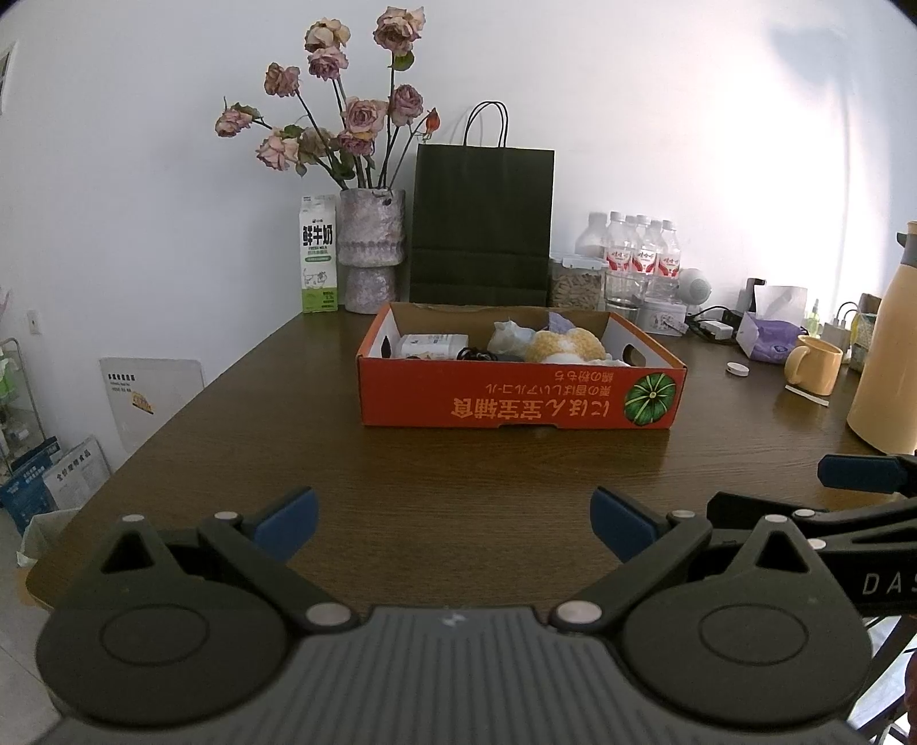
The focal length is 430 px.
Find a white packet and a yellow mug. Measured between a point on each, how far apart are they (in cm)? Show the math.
White packet: at (432, 346), depth ≈ 50.6 cm
Yellow mug: at (814, 364), depth ≈ 52.2 cm
Difference across the image ≈ 62.1 cm
Depth difference = 52.2 − 50.6 = 1.6 cm
Distance = √(difference across the image² + depth difference²) = √(62.1² + 1.6²) = 62.1 cm
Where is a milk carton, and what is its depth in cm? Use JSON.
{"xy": [318, 261], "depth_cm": 78.6}
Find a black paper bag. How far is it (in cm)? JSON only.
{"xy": [481, 223], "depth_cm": 73.8}
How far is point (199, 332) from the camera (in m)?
0.949
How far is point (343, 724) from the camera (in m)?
0.036
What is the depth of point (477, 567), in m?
0.253
